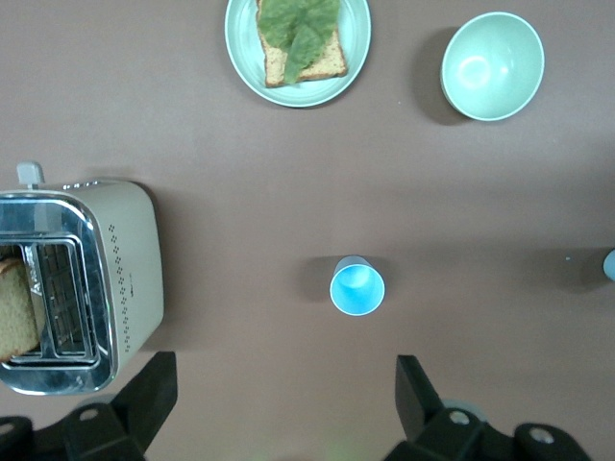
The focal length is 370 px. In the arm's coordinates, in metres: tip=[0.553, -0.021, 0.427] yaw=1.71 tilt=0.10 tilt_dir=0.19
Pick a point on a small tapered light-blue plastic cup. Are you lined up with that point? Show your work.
Small tapered light-blue plastic cup: at (357, 285)
Where the gripper would land: (302, 224)
Offset right in the image ≈ 0.086 m
Offset up in the image ≈ -0.096 m
Image right, in the arm's axes = (cos(yaw), sin(yaw)) = (cos(1.71), sin(1.71)) = (-0.139, 0.990)
Image up, in the arm's axes = (-sin(yaw), cos(yaw)) = (-0.990, -0.139)
Move = offset right × image right + offset up × image up = 0.086 × (-0.139, 0.990) + (-0.096) × (-0.990, -0.139) = (0.083, 0.098) m
Target = tip + move = (0.553, -0.021) + (0.083, 0.098) = (0.636, 0.077) m
Distance to move = √(0.083² + 0.098²) = 0.128 m
Lined up (within 0.02 m)? 0.128 ≥ 0.02, so no
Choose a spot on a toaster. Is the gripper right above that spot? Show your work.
Toaster: at (84, 237)
Where the gripper would land: (302, 224)
Offset right in the image ≈ -0.239 m
Offset up in the image ≈ 0.019 m, ignoring height (the point only appears below the landing spot because of the viewpoint)
Image right, in the arm's axes = (cos(yaw), sin(yaw)) = (cos(1.71), sin(1.71)) = (-0.139, 0.990)
Image up, in the arm's axes = (-sin(yaw), cos(yaw)) = (-0.990, -0.139)
Move = offset right × image right + offset up × image up = -0.239 × (-0.139, 0.990) + 0.019 × (-0.990, -0.139) = (0.014, -0.239) m
Target = tip + move = (0.553, -0.021) + (0.014, -0.239) = (0.567, -0.260) m
Distance to move = √(0.014² + (-0.239)²) = 0.239 m
Lined up (within 0.02 m)? 0.239 ≥ 0.02, so no
